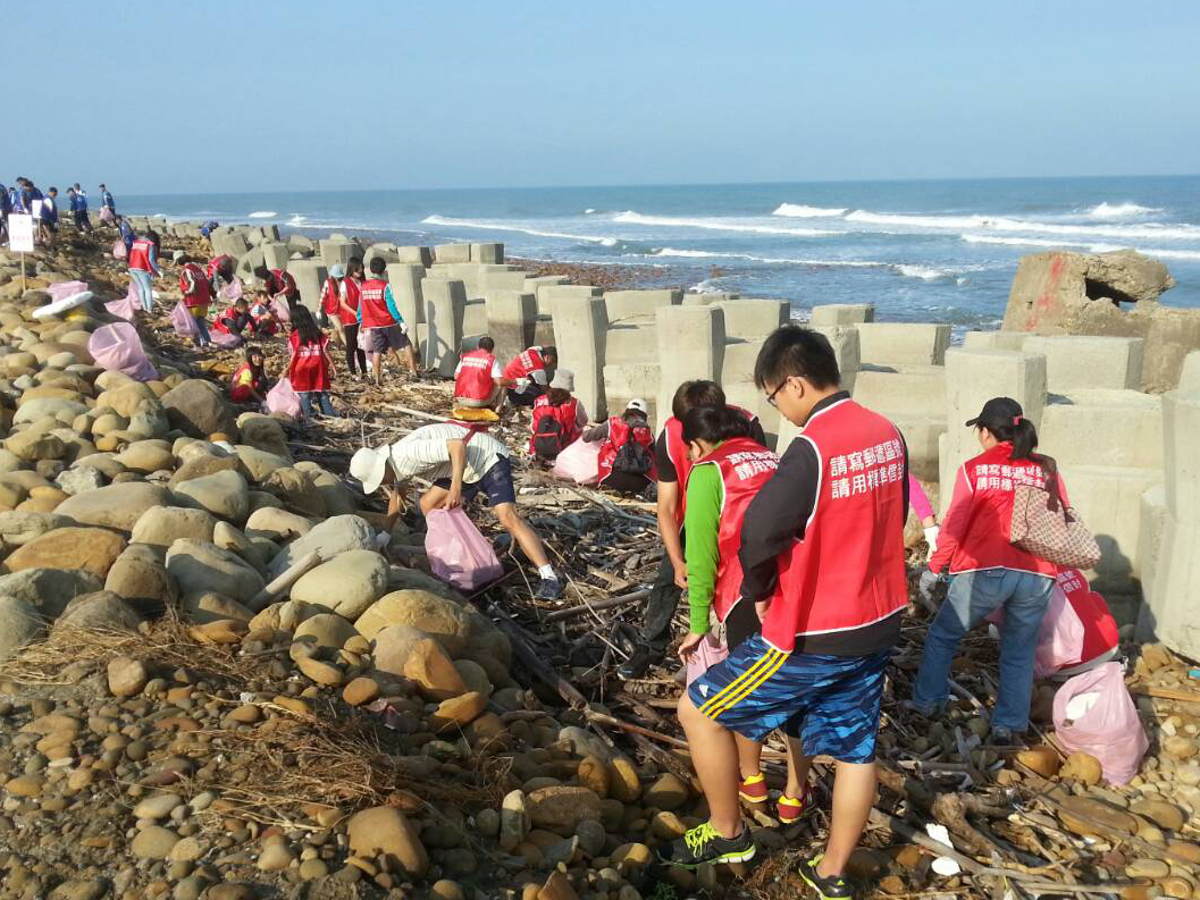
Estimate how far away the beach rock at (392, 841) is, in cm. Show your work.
Opposite edges: (346, 828), (428, 855)
Physical size ≈ 25.2 cm
Apparent size = √((428 - 346)² + (855 - 828)²) = 86 px
Focal length ≈ 1000 px
Distance = focal length · physical size / apparent size = 1000 · 25.2 / 86 = 293.0 cm
